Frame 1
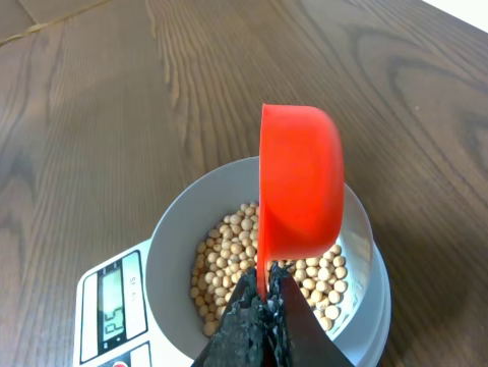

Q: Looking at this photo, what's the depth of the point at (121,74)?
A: 20.3 inches
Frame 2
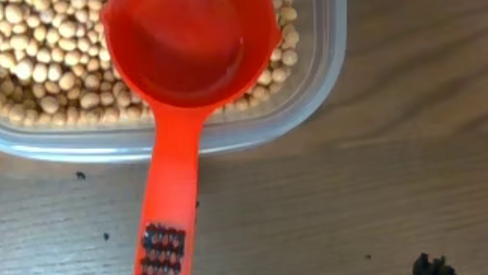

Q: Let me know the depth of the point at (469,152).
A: 11.5 inches
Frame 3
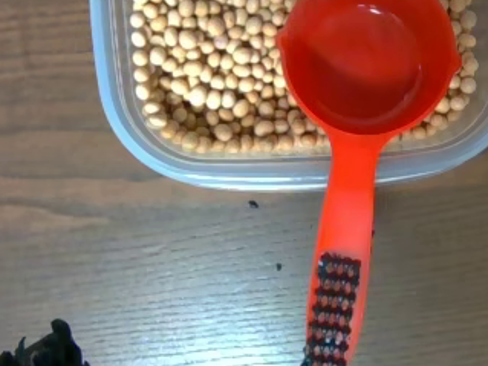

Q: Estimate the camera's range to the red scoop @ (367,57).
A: 7.4 inches
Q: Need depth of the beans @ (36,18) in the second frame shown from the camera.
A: 7.5 inches
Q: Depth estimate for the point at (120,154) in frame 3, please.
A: 10.6 inches
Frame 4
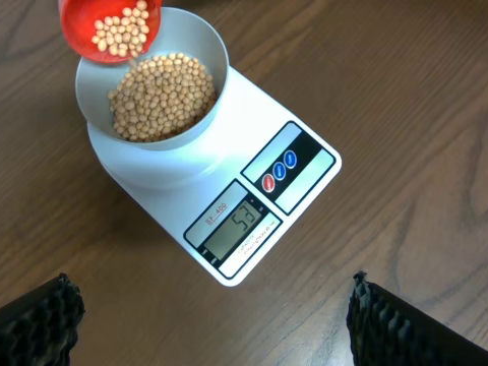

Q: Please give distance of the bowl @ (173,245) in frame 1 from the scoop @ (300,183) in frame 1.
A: 4.9 inches
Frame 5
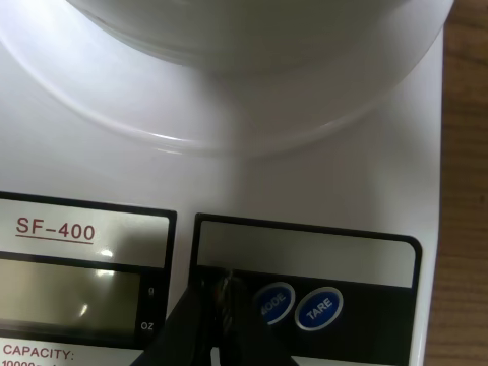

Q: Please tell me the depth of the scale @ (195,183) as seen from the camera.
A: 3.8 inches
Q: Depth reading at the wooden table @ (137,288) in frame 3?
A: 10.9 inches
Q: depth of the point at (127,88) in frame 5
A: 3.4 inches
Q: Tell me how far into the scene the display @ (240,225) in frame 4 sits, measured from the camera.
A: 11.1 inches
